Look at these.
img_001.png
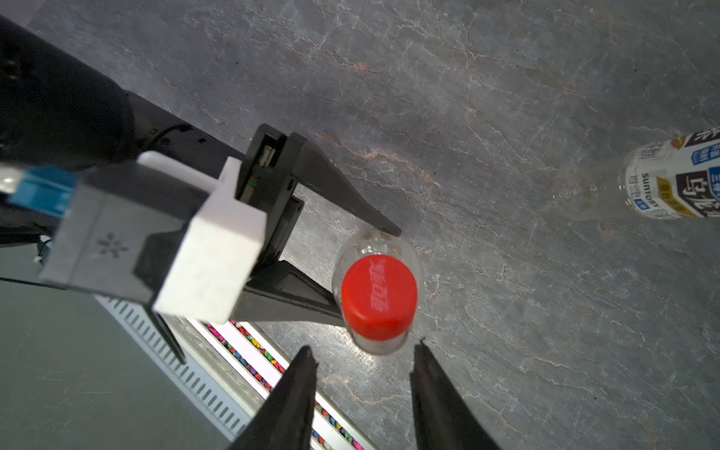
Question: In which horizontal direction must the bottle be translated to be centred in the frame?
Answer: left

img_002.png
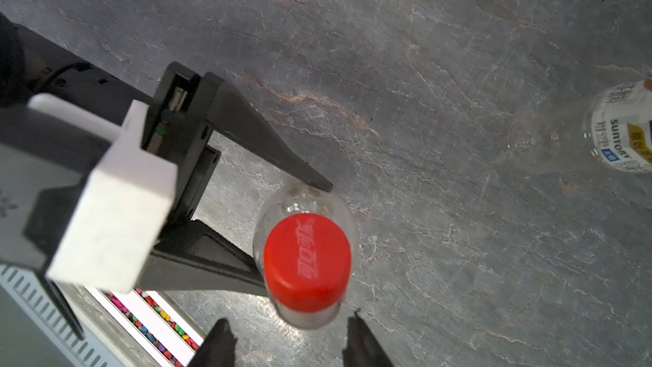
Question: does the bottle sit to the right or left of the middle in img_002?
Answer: right

